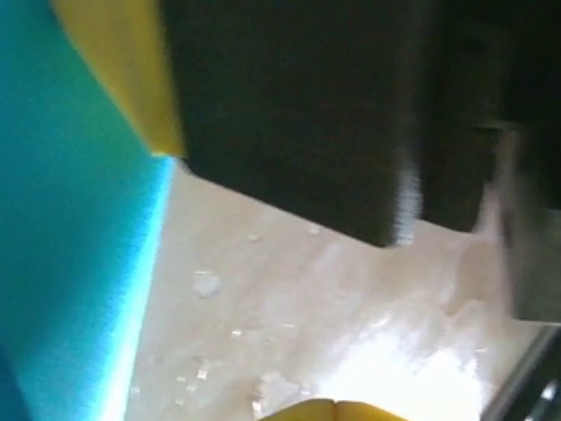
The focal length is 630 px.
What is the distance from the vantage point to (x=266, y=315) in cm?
16.2

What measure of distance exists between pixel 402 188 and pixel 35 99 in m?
0.07

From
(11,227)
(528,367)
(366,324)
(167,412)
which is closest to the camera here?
(11,227)

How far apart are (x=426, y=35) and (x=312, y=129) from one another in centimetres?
2.0

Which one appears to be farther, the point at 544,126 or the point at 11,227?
the point at 11,227

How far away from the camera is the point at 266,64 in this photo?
7.8 cm

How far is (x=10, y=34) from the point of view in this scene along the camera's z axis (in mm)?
105

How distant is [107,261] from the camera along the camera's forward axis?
12.5cm

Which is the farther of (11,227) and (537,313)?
(11,227)

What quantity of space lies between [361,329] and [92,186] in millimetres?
105

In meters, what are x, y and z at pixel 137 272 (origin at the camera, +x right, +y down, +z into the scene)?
(-0.029, 0.013, 0.131)

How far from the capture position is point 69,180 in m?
0.12

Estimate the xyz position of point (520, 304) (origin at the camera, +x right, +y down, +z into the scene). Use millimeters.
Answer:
(34, 13, 87)

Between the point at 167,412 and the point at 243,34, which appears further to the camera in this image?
the point at 167,412

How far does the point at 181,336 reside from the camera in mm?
143

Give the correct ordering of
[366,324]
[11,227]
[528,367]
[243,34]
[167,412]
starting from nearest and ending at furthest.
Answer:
[243,34], [11,227], [167,412], [366,324], [528,367]

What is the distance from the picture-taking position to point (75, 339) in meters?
0.12

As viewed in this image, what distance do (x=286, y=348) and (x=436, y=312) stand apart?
0.265ft

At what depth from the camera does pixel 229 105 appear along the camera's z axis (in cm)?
8.3

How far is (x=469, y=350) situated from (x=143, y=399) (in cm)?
16.1

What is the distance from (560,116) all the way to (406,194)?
0.02 meters

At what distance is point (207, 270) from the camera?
145 mm

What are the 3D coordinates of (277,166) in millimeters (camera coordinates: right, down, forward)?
(0, -6, 89)
